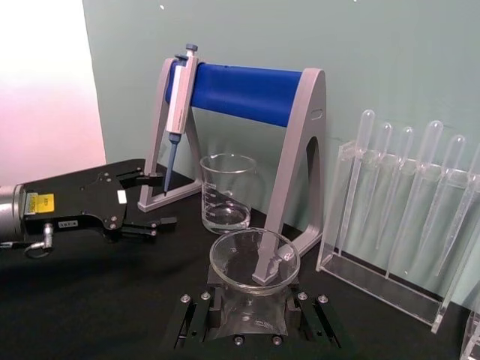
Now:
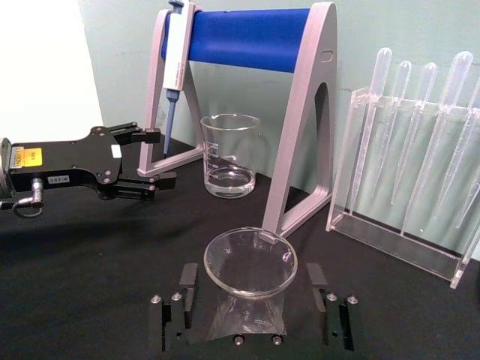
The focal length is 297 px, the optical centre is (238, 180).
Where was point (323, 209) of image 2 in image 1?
[314, 249]
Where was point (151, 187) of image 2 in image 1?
[153, 233]
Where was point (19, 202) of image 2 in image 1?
[32, 246]
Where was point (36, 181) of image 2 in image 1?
[47, 226]
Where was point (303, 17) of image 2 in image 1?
[296, 79]
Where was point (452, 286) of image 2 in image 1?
[433, 330]
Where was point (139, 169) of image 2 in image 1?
[139, 203]
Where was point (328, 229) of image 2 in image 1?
[317, 270]
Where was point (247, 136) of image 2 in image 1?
[243, 175]
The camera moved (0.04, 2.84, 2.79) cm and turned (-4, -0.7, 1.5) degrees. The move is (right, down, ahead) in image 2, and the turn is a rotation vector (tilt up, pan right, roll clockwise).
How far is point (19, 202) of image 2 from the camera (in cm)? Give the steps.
Same point in image 1: (32, 246)
Lens distortion: small
Corrected for the turn = (32, 246) rotated by (4, 0.7, -1.5) degrees = (42, 229)
Shift in y = 229 − 202 = 27 px
Pixels from centre = 229 − 180 = 49 px
Depth = (focal length × move down − pixels from centre × move ahead) / shift = (297 × 2.84 − 49 × 2.79) / 27 = (843.48 − 136.71) / 27 = 706.77 / 27 = 26.2 cm
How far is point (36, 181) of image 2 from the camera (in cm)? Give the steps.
Same point in image 1: (47, 226)
Lens distortion: small
Corrected for the turn = (47, 226) rotated by (4, 0.7, -1.5) degrees = (55, 210)
Shift in y = 210 − 181 = 29 px
Pixels from centre = 210 − 180 = 30 px
Depth = (focal length × move down − pixels from centre × move ahead) / shift = (297 × 2.84 − 30 × 2.79) / 29 = (843.48 − 83.7) / 29 = 759.78 / 29 = 26.2 cm
